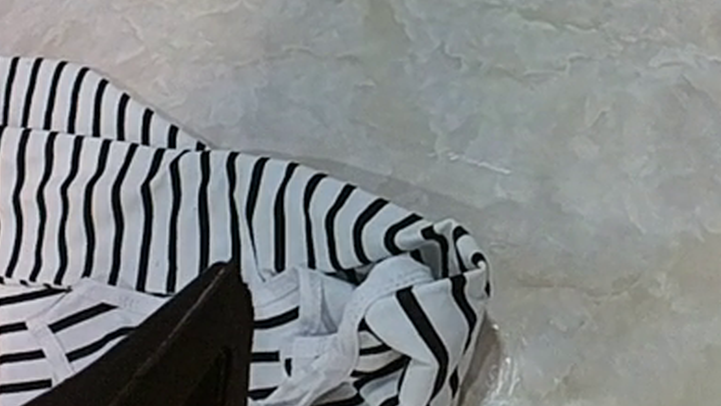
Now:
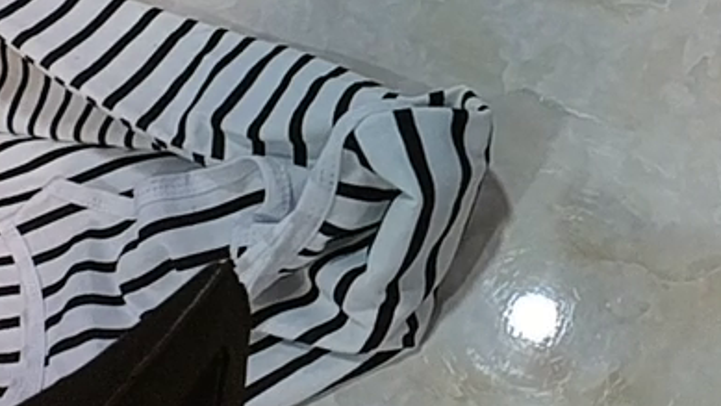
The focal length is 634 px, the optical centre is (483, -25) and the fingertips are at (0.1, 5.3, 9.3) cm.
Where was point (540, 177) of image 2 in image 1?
[479, 227]
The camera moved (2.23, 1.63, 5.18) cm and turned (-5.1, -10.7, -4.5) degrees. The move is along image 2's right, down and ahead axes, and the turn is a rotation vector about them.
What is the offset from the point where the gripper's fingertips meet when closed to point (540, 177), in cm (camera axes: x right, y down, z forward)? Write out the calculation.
Match in image 1: (479, 227)
Lens distortion: too large to triangulate
Depth by eye ≈ 26.4 cm
Right of the camera ≈ 2.5 cm
Down from the camera ≈ 8.7 cm
From the fingertips = (right, down, depth) − fingertips = (2.5, 8.7, 26.4) − (0.1, 5.3, 9.3) = (2.4, 3.4, 17.1) cm
If I closed now, would that point be between the fingertips? no
